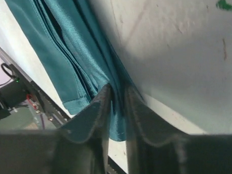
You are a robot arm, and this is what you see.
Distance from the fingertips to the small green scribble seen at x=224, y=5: 9.1 cm.
